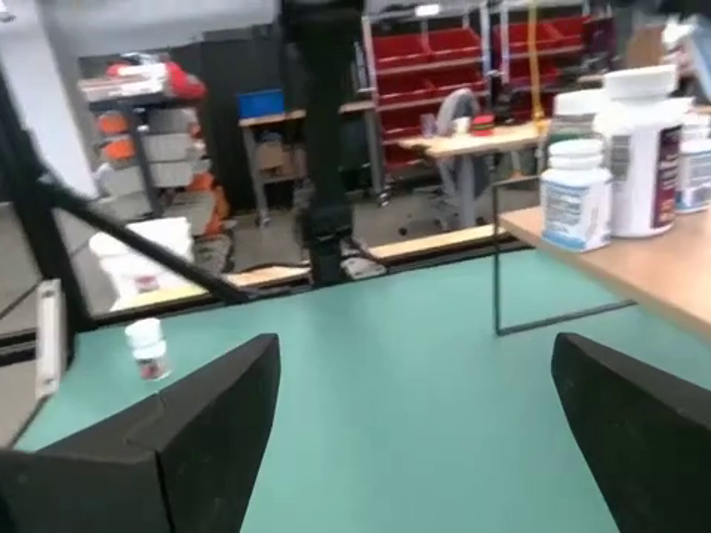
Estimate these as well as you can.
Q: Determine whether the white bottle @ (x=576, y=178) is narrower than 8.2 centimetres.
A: yes
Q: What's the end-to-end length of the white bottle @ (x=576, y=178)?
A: 8.7 centimetres
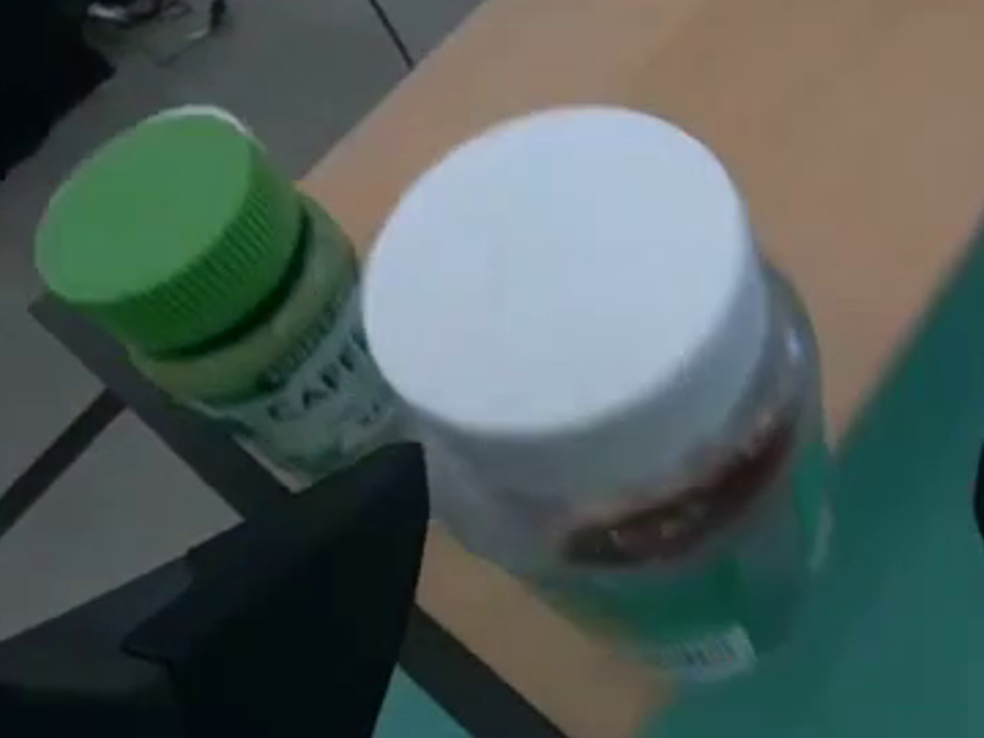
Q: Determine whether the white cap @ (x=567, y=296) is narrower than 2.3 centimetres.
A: no
